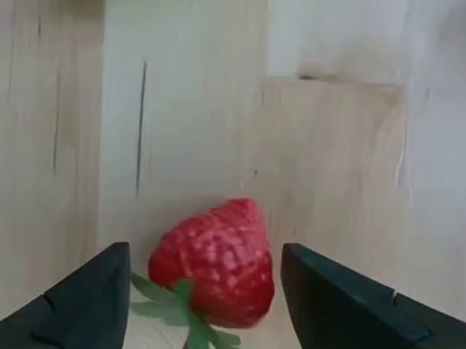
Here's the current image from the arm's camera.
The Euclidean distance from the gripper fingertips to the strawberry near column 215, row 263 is 1.0 cm.
